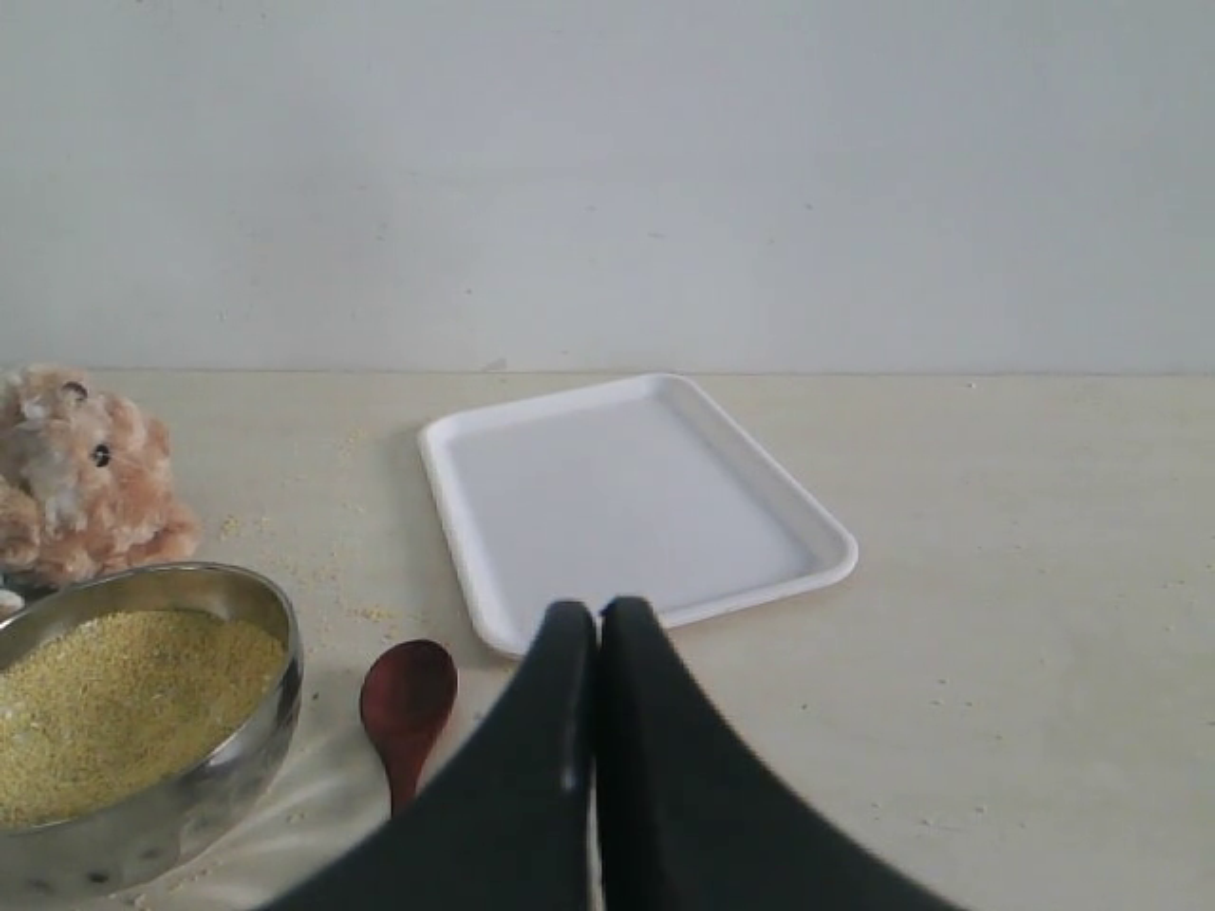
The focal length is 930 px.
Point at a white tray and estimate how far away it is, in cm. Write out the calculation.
Location: (593, 494)
Opposite edges: (448, 544), (786, 474)
Size in the image = √((786 - 448)² + (544 - 474)²) = 345 px
Actual size ≈ 19.6 cm
Depth = focal length × actual size / size in the image = 930 × 19.6 / 345 = 52.8 cm
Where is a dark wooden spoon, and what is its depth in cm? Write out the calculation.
Location: (407, 697)
Opposite edges: (359, 704), (436, 738)
Size in the image = √((436 - 359)² + (738 - 704)²) = 84 px
Actual size ≈ 3.7 cm
Depth = focal length × actual size / size in the image = 930 × 3.7 / 84 = 41.0 cm
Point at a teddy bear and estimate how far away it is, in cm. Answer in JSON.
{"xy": [90, 507], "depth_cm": 43.5}
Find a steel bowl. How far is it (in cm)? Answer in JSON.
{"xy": [103, 853], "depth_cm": 29.6}
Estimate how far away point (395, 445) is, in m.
0.628
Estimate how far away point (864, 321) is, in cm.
65.8
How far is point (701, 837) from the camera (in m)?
0.068
